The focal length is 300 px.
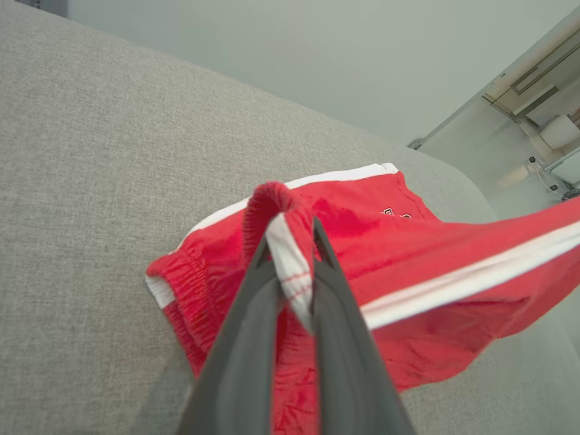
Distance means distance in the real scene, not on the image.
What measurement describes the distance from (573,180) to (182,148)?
417.5cm

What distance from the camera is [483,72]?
2.374ft

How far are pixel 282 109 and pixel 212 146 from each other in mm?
136

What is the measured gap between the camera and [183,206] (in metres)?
0.18

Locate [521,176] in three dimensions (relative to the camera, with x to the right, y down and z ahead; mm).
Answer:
(2180, -384, 2765)

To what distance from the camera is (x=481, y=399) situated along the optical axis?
245mm

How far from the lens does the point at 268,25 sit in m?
0.54

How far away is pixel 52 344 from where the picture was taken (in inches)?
4.66

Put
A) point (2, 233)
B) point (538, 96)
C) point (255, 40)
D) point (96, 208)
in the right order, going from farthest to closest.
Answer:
1. point (538, 96)
2. point (255, 40)
3. point (96, 208)
4. point (2, 233)

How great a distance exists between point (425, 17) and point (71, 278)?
72.7 cm

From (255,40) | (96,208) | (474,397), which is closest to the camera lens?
(96,208)

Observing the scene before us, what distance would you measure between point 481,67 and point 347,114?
0.34 m

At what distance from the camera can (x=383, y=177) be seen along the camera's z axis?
0.32m

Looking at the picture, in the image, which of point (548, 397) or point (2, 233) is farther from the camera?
point (548, 397)

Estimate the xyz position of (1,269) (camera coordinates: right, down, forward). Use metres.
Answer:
(-0.123, 0.023, 0.120)

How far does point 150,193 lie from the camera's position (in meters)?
0.17

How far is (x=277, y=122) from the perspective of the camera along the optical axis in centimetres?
30.0

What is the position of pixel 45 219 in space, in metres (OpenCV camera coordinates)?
(-0.119, 0.001, 0.139)

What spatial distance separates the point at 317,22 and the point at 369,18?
4.12 inches

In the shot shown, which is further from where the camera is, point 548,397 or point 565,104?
point 565,104

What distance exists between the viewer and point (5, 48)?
179mm

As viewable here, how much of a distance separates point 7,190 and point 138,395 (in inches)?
4.53
